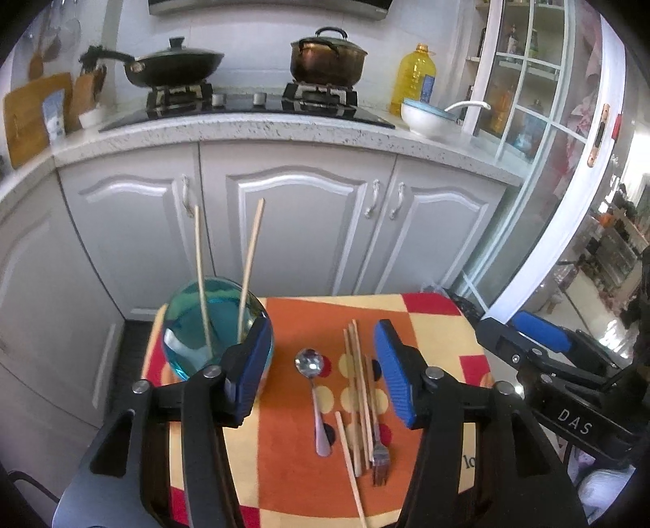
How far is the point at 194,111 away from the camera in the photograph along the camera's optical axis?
16.85 inches

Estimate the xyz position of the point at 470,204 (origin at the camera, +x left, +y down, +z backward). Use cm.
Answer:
(-46.2, -19.1, -66.5)

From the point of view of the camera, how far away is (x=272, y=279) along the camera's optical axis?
748mm

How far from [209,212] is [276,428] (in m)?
0.487

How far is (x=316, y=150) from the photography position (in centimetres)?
49.2

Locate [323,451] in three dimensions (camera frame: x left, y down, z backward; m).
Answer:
(-0.003, 0.239, -0.259)

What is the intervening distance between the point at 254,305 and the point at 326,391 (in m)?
0.169

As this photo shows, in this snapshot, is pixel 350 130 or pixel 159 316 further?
pixel 350 130

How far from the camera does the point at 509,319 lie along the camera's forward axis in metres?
0.675

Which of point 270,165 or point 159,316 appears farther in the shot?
point 270,165

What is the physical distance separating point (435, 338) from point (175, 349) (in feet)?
1.363

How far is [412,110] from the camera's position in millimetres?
497

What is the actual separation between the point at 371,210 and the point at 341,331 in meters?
0.346

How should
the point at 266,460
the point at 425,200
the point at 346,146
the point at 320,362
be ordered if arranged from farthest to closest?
the point at 425,200 > the point at 346,146 > the point at 320,362 > the point at 266,460

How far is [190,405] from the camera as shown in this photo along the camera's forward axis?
0.060 metres

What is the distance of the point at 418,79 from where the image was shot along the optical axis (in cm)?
70.8

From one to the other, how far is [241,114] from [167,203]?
10.61 inches

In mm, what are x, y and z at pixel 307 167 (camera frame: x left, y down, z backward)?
(31, -216, -521)

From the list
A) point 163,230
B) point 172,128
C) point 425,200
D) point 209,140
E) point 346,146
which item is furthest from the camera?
point 425,200

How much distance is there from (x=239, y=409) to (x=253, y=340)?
34mm

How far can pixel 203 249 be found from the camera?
2.045 ft

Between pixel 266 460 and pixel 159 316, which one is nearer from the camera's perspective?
pixel 266 460

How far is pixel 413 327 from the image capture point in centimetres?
42.9
